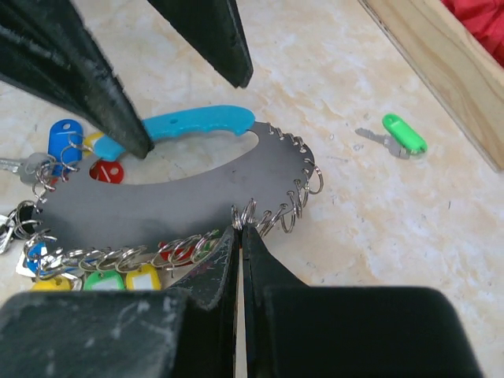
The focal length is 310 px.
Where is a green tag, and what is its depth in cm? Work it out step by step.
Location: (109, 279)
Edge pixels: (86, 280), (122, 280)
Size in pixels = 122 - 86 = 36 px
True size ≈ 2.0 cm
Depth = focal length * true size / size in pixels = 310 * 2.0 / 36 = 17.2 cm
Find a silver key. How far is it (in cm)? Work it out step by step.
Location: (387, 141)
Edge pixels: (362, 128), (409, 155)
Size in pixels = sqrt((409 - 362)^2 + (155 - 128)^2) = 54 px
True size ≈ 4.8 cm
Depth = focal length * true size / size in pixels = 310 * 4.8 / 54 = 27.6 cm
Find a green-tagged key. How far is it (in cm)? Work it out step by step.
Location: (396, 126)
Edge pixels: (384, 115), (423, 152)
Size in pixels = sqrt((423 - 384)^2 + (152 - 115)^2) = 54 px
True size ≈ 4.9 cm
Depth = focal length * true size / size in pixels = 310 * 4.9 / 54 = 28.1 cm
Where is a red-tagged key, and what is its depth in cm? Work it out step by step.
Location: (104, 171)
Edge pixels: (90, 169), (123, 173)
Size in pixels = sqrt((123 - 90)^2 + (173 - 169)^2) = 33 px
True size ≈ 2.2 cm
Depth = focal length * true size / size in pixels = 310 * 2.2 / 33 = 20.7 cm
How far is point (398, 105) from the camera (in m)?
0.301
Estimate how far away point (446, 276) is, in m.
0.234
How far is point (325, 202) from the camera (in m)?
0.243
